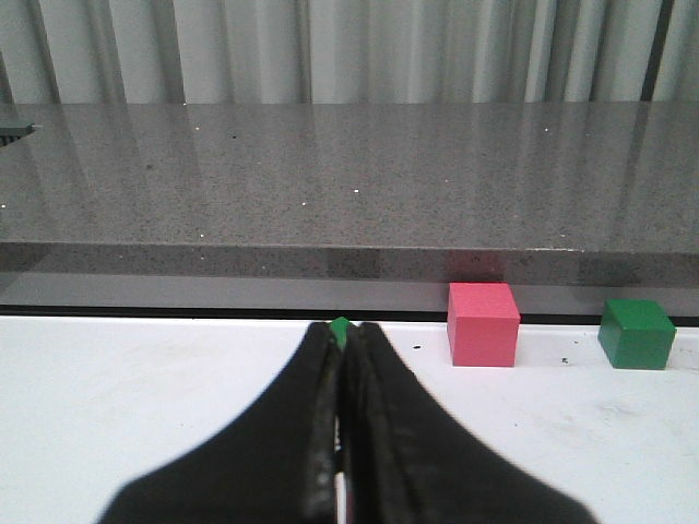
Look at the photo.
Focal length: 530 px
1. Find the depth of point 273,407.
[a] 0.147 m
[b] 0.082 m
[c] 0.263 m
b
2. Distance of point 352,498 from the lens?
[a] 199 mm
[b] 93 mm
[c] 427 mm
b
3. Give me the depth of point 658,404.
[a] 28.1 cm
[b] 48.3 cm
b
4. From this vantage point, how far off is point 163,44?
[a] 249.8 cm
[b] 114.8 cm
b
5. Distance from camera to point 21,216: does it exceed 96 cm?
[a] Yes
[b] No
b
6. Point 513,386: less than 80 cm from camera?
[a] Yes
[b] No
a
